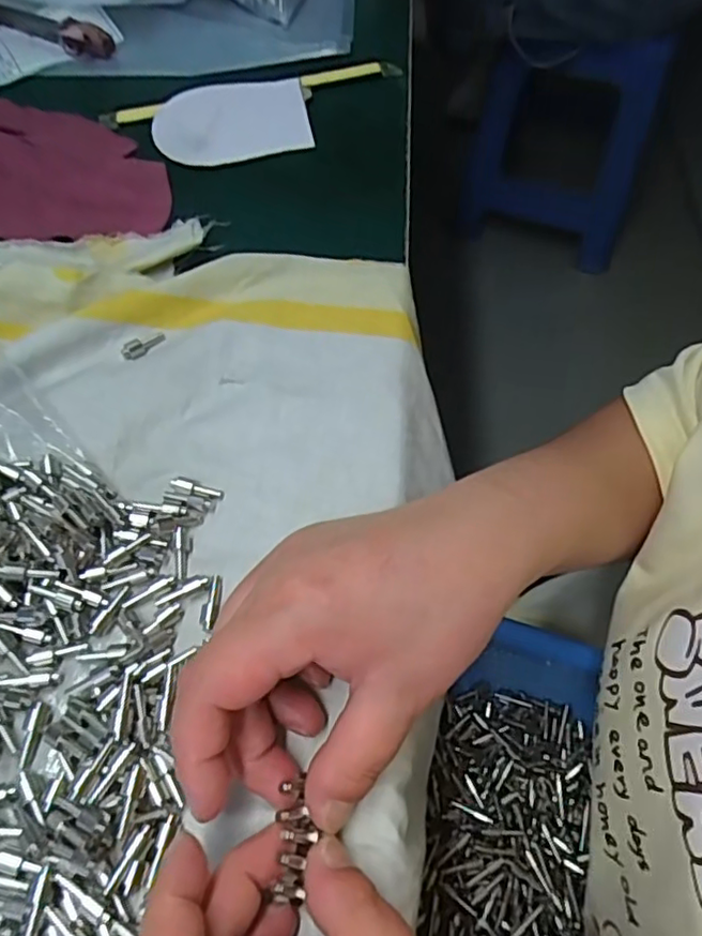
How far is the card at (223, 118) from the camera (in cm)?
41.4
